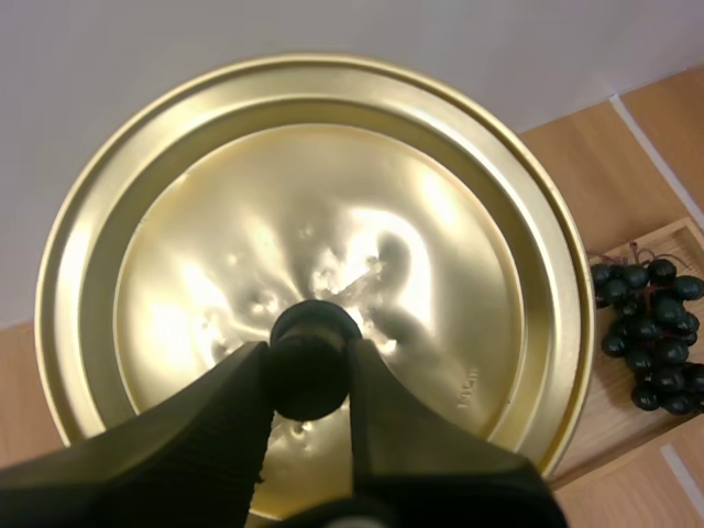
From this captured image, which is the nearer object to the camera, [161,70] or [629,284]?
[161,70]

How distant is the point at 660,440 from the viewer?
34.7cm

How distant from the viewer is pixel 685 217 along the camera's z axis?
0.434m

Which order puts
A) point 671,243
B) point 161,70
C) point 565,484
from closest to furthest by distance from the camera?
point 161,70 → point 565,484 → point 671,243

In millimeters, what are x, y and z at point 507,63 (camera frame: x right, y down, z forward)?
(110, -148, 315)

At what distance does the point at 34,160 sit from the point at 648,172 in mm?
526

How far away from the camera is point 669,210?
0.436 meters

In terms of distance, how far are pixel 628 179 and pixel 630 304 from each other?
0.513 feet

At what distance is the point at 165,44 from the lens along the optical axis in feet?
0.603

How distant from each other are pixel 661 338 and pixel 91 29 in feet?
1.386

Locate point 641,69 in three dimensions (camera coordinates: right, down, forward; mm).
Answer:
(289, -198, 434)

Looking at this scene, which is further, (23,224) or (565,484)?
(565,484)

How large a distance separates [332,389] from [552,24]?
0.302 meters

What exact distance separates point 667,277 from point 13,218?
1.551 ft

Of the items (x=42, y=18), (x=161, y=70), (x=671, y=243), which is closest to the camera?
(x=42, y=18)

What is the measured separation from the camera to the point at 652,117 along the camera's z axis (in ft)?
1.537

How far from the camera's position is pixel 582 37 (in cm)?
32.6

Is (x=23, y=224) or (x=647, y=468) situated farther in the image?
(x=647, y=468)

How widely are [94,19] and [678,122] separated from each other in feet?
1.807

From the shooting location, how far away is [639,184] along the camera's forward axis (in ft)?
1.455

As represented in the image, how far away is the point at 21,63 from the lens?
0.167 m

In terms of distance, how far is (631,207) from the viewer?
43.5cm

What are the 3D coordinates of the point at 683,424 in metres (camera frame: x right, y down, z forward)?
(0.268, 0.134, 0.351)
